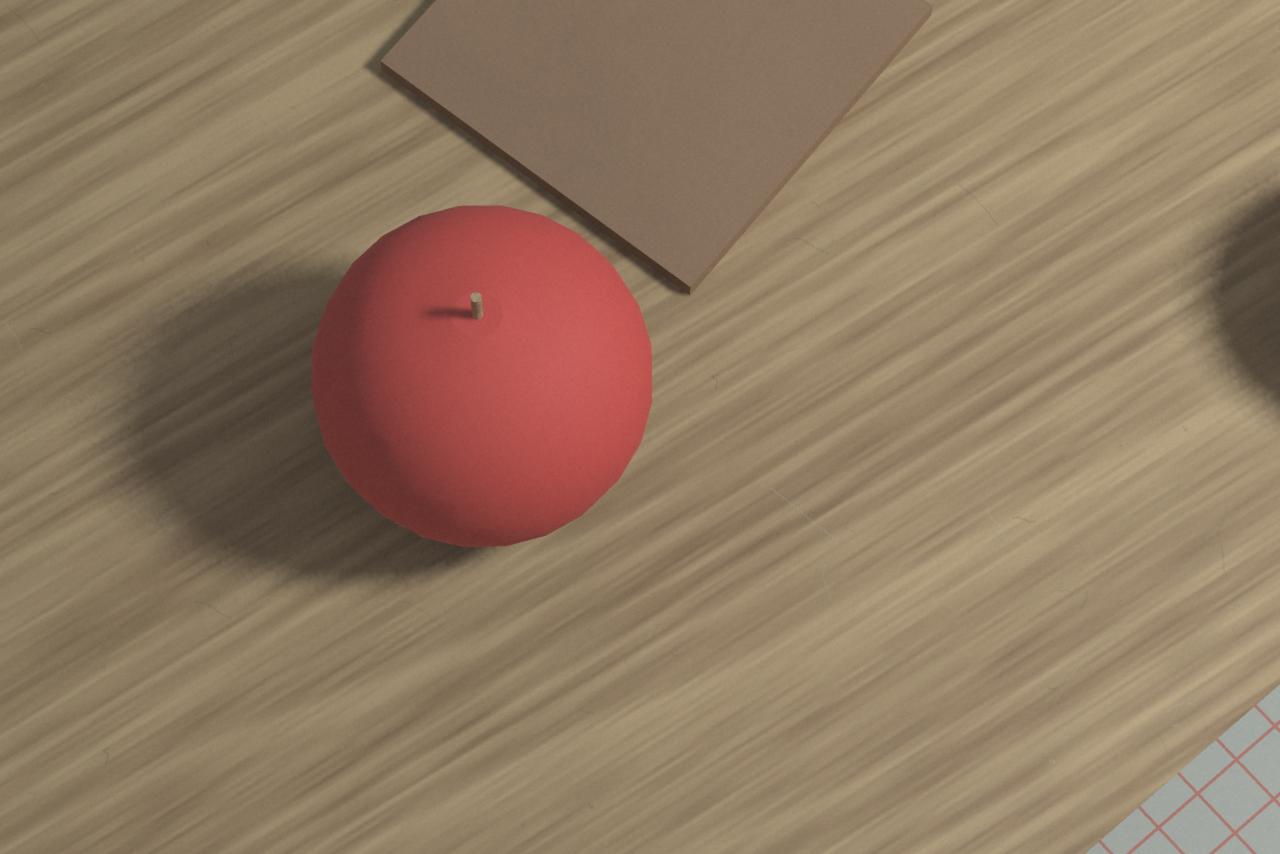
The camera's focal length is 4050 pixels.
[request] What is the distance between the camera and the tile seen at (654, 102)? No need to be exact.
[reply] The camera is 102 cm from the tile seen at (654, 102).
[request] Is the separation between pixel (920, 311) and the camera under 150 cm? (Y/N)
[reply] Y
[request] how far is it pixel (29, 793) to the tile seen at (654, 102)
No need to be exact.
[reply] Around 23 cm.
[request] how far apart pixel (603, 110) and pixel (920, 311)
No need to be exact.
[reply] roughly 10 cm
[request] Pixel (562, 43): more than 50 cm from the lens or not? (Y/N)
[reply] Y
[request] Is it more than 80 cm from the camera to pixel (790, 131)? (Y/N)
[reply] Y
